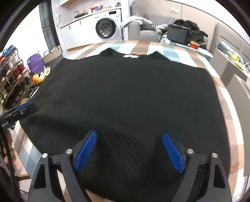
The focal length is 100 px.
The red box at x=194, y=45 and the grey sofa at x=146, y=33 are 1012 millimeters apart.
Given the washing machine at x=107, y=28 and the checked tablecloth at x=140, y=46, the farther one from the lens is the washing machine.
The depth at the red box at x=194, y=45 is 702 millimeters.
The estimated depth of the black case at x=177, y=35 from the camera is 713 millimeters.
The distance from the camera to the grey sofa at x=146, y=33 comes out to 1353 millimeters.
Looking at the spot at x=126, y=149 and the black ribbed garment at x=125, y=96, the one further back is the black ribbed garment at x=125, y=96.
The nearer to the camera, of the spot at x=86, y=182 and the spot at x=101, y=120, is the spot at x=86, y=182.
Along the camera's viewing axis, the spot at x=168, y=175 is 88 millimeters out.
